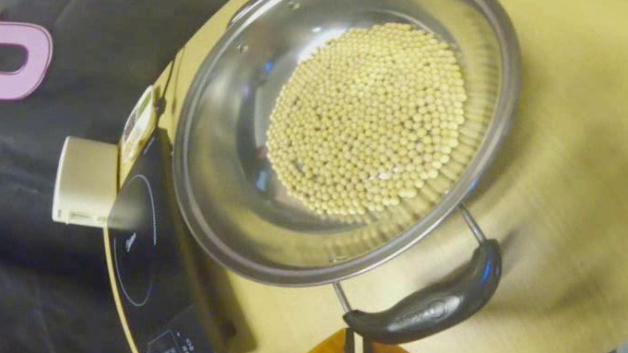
Find the pot. Give the pixel, then the depth in mm. -> (241, 174), 247 mm
I'd like the distance from the camera to the surface at (217, 165). Use a full sentence. -> The camera depth at the surface at (217, 165) is 242 mm.
